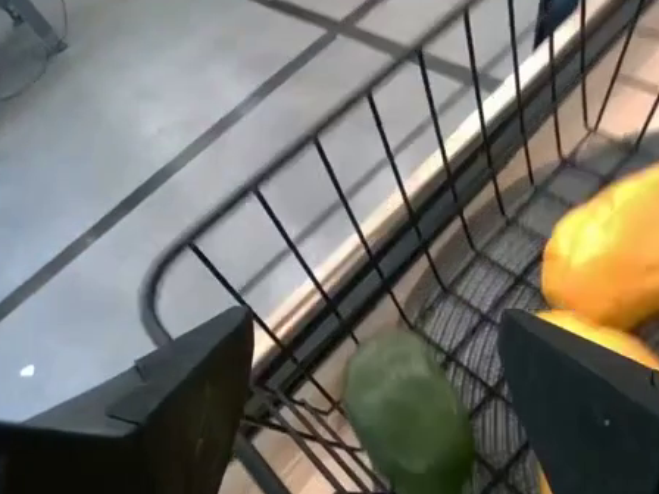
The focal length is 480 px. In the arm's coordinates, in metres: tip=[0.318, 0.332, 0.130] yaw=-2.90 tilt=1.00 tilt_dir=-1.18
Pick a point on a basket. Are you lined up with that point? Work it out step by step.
Basket: at (649, 77)
Spot straight below the gripper: (429, 439)
Error right in the picture ≈ 0.165 m
Error up in the picture ≈ 0.223 m
Picture right, in the arm's axes = (cos(yaw), sin(yaw)) = (cos(-2.90), sin(-2.90)) = (-0.971, -0.239)
Picture up, in the arm's axes = (-sin(yaw), cos(yaw)) = (0.239, -0.971)
Move = error right × picture right + error up × picture up = 0.165 × (-0.971, -0.239) + 0.223 × (0.239, -0.971) = (-0.107, -0.256) m
New position = tip + move = (0.318, 0.332) + (-0.107, -0.256) = (0.211, 0.076) m
Distance to move = √((-0.107)² + (-0.256)²) = 0.277 m
Lined up (within 0.02 m)? 0.277 ≥ 0.02, so no
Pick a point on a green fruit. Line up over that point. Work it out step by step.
Green fruit: at (406, 412)
Spot straight below the gripper: (429, 439)
Error right in the picture ≈ -0.008 m
Error up in the picture ≈ 0.010 m
Picture right, in the arm's axes = (cos(yaw), sin(yaw)) = (cos(-2.90), sin(-2.90)) = (-0.971, -0.239)
Picture up, in the arm's axes = (-sin(yaw), cos(yaw)) = (0.239, -0.971)
Move = error right × picture right + error up × picture up = -0.008 × (-0.971, -0.239) + 0.010 × (0.239, -0.971) = (0.010, -0.008) m
New position = tip + move = (0.318, 0.332) + (0.010, -0.008) = (0.328, 0.324) m
Distance to move = √(0.010² + (-0.008)²) = 0.013 m
Lined up to begin with (within 0.02 m)? 0.013 < 0.02, so yes
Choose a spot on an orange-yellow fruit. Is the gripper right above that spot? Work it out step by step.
Orange-yellow fruit: at (642, 243)
Spot straight below the gripper: (429, 439)
Error right in the picture ≈ 0.093 m
Error up in the picture ≈ 0.063 m
Picture right, in the arm's axes = (cos(yaw), sin(yaw)) = (cos(-2.90), sin(-2.90)) = (-0.971, -0.239)
Picture up, in the arm's axes = (-sin(yaw), cos(yaw)) = (0.239, -0.971)
Move = error right × picture right + error up × picture up = 0.093 × (-0.971, -0.239) + 0.063 × (0.239, -0.971) = (-0.075, -0.083) m
New position = tip + move = (0.318, 0.332) + (-0.075, -0.083) = (0.243, 0.249) m
Distance to move = √((-0.075)² + (-0.083)²) = 0.112 m
Lined up (within 0.02 m)? 0.112 ≥ 0.02, so no
